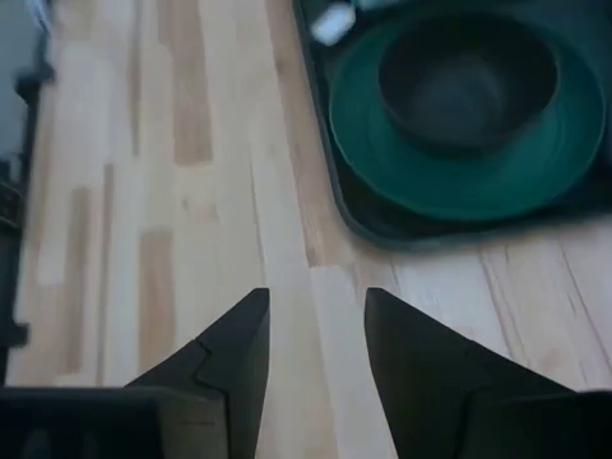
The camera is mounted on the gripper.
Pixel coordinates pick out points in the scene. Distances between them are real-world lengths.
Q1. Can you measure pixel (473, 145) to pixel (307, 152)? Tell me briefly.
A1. Best guess: 0.176 m.

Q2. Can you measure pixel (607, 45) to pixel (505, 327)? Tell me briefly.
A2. Best guess: 0.338 m.

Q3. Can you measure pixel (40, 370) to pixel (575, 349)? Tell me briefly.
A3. Best guess: 0.495 m.

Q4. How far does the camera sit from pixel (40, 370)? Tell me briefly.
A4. 0.396 m, roughly.

